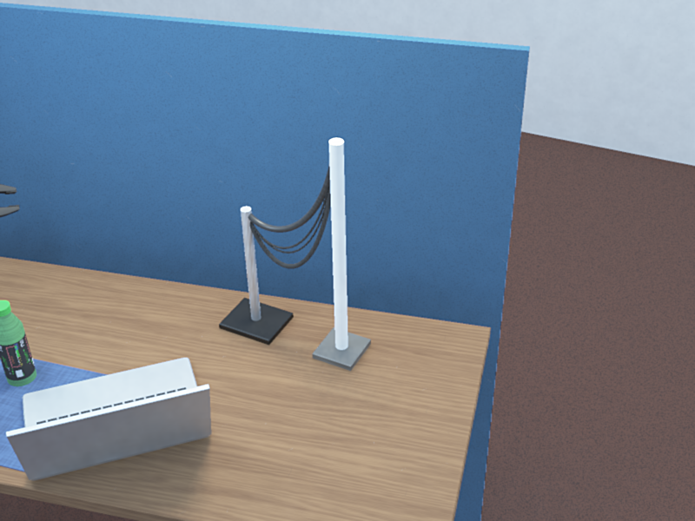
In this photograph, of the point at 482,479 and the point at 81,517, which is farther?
the point at 81,517

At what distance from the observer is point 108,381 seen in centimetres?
172.1

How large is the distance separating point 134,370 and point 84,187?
56.0 centimetres

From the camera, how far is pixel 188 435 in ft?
5.21

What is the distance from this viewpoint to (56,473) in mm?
1554

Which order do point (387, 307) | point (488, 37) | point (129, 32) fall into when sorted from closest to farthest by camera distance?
point (129, 32) → point (387, 307) → point (488, 37)

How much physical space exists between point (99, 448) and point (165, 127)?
2.410 feet

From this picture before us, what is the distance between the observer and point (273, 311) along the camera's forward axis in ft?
6.16

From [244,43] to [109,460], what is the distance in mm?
813

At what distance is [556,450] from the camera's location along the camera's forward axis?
9.156 ft

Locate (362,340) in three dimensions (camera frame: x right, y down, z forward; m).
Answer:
(0.029, 0.154, 1.800)

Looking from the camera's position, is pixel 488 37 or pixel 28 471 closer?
pixel 28 471

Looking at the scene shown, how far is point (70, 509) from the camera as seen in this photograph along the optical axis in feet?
8.67

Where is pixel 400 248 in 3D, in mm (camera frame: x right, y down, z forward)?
(112, -25, 2003)

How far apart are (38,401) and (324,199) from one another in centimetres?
62.9

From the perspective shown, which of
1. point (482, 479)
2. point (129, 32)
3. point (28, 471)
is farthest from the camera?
point (482, 479)

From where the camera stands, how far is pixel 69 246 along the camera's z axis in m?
2.24

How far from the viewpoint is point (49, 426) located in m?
1.40

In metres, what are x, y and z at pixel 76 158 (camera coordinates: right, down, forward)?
(-0.599, -0.225, 2.076)

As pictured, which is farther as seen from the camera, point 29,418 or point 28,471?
point 29,418

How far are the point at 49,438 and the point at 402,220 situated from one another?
0.85 meters

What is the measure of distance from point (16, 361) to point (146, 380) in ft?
0.77

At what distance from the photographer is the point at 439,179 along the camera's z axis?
6.168ft
